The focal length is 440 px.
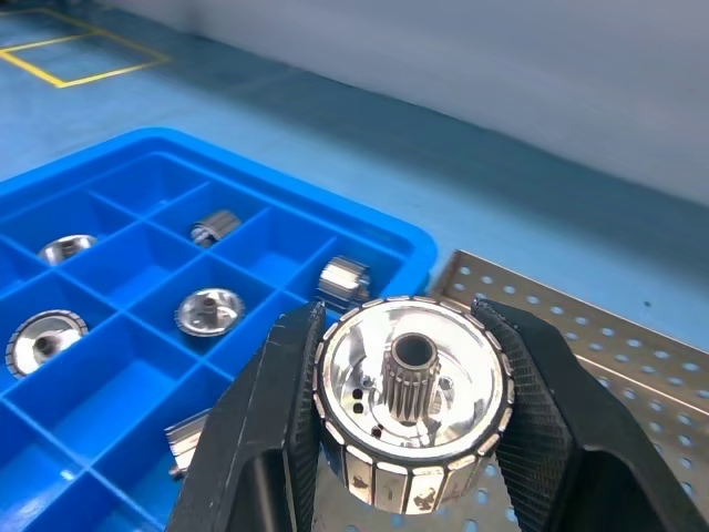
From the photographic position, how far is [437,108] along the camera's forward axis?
0.517 metres

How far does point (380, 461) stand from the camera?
0.068 metres

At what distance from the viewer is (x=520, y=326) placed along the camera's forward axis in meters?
0.080

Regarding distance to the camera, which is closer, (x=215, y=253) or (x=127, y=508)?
(x=127, y=508)

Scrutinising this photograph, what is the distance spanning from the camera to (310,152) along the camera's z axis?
1.403ft

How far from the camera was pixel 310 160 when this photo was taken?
1.368ft

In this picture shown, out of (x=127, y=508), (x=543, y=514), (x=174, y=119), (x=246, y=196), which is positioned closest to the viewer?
(x=543, y=514)

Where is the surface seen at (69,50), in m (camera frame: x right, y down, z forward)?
(-0.366, -0.282, 0.569)

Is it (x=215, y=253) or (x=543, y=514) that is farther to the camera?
(x=215, y=253)

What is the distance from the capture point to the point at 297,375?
2.75 inches

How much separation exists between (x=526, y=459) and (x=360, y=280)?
183mm

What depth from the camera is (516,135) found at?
0.482 m

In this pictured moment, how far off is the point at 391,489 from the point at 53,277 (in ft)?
0.746

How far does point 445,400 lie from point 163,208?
0.246 m

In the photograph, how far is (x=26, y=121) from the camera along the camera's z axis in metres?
0.424

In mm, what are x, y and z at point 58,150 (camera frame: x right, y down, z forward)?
(-261, -104, 390)

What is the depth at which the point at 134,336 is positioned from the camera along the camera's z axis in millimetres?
219

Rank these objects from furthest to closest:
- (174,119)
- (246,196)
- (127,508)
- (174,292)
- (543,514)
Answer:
(174,119) → (246,196) → (174,292) → (127,508) → (543,514)

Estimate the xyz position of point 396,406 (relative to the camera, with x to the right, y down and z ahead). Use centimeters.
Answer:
(0.8, 2.4, 7.5)

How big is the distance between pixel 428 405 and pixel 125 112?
49.0 centimetres

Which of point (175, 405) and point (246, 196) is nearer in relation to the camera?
point (175, 405)

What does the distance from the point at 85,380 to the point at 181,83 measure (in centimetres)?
42.1

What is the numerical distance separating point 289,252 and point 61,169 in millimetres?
146
